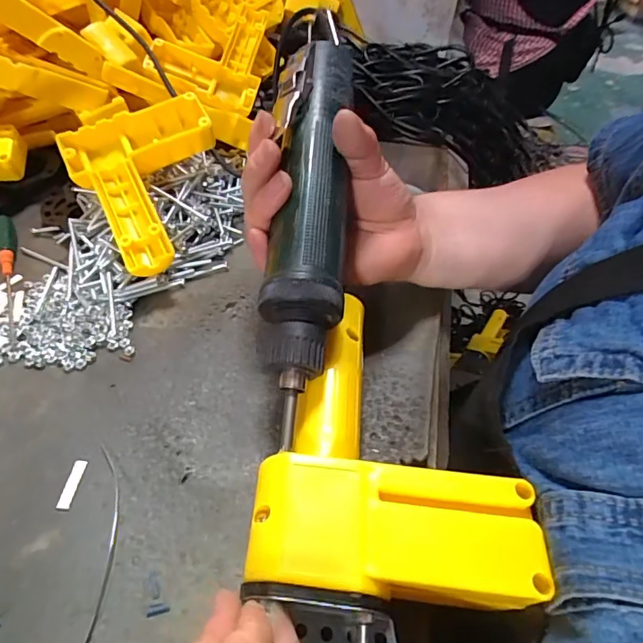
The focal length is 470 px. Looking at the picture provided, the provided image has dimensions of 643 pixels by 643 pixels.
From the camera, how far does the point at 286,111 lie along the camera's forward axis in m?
0.249

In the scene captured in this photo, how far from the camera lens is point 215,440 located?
0.262 m

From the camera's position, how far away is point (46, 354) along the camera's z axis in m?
0.294

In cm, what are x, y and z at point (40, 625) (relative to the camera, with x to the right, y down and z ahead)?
(-12.1, 12.9, 20.4)

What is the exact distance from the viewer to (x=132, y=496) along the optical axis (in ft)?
0.792

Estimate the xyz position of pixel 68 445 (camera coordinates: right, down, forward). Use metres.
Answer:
(-0.140, 0.068, 0.256)

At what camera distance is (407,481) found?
0.202m

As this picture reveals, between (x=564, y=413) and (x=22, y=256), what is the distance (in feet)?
1.258

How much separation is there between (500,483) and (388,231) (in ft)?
0.497

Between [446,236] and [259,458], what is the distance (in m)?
0.181

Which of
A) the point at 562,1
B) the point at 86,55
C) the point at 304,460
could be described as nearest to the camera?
the point at 304,460

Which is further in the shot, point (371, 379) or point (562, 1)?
point (562, 1)

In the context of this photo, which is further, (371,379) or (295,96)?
(371,379)

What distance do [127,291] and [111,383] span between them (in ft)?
0.235

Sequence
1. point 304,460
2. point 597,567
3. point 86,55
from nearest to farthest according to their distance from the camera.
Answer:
point 597,567 < point 304,460 < point 86,55

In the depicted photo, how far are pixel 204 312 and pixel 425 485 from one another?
0.185m

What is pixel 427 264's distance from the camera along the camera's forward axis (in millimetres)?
310

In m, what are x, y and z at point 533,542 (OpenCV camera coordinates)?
(0.080, 0.083, 0.192)

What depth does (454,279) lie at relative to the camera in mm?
330

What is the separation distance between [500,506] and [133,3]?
54.4cm

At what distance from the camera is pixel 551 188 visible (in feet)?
1.204

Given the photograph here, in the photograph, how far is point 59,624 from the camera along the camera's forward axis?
8.05 inches

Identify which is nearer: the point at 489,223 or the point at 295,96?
the point at 295,96
